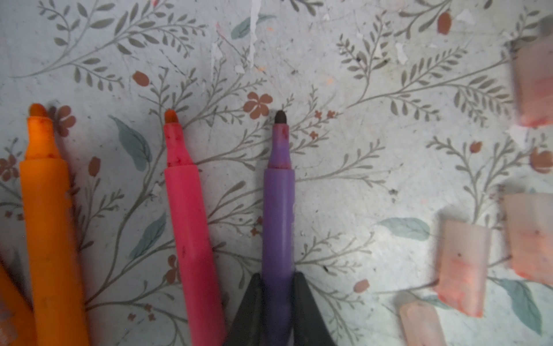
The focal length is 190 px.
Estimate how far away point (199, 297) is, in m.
0.09
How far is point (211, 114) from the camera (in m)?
0.10
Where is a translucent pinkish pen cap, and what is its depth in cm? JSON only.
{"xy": [459, 289], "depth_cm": 8.6}
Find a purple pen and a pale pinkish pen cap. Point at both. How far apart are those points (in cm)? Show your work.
Purple pen: pixel (279, 179), depth ≈ 8.8 cm
Pale pinkish pen cap: pixel (423, 330), depth ≈ 8.7 cm
Offset across the image ≈ 9.0 cm
Depth offset = 8.8 - 8.7 = 0.1 cm
Distance = sqrt(offset across the image^2 + depth offset^2) = sqrt(9.0^2 + 0.1^2) = 9.0 cm
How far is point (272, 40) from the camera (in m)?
0.10
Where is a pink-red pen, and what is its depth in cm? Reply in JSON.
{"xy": [194, 253], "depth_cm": 8.8}
